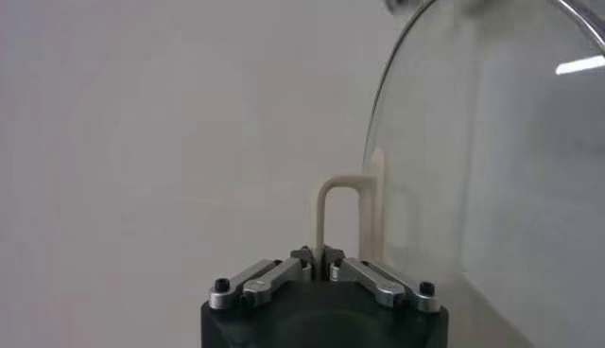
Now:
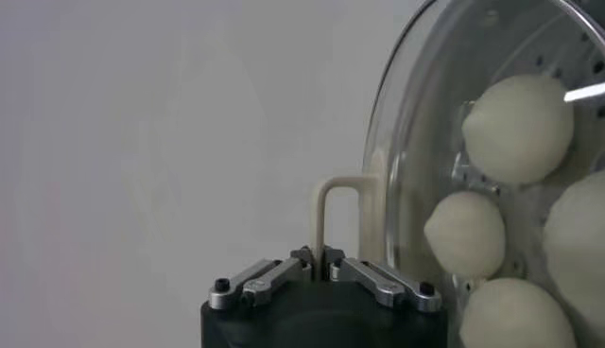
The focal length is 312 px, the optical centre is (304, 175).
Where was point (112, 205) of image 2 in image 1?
[164, 16]
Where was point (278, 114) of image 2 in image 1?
out of view
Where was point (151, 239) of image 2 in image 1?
[199, 44]
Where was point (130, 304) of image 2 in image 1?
[186, 101]
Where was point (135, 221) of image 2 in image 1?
[184, 29]
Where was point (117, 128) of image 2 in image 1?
out of view
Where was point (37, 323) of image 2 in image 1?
[117, 118]
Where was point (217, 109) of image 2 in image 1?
out of view
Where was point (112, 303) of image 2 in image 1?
[171, 100]
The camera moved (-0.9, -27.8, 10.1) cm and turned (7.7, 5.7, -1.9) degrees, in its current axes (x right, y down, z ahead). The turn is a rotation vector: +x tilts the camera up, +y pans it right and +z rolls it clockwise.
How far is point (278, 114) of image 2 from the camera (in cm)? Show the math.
Match in image 1: out of view, so can't triangulate
Estimated depth ≈ 49.3 cm
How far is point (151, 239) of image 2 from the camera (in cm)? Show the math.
Match in image 1: (199, 44)
Lens distortion: small
Corrected for the turn = (199, 44) rotated by (-7.7, -5.7, 1.9) degrees = (173, 83)
Shift in y = 83 - 239 = -156 px
Pixels from centre = 83 - 175 = -92 px
Depth = (focal length × move down - pixels from centre × move ahead) / shift = (312 × (-27.8) - (-92) × 10.1) / (-156) = (-8673.6 - (-929.2)) / (-156) = -7744.4 / (-156) = 49.6 cm
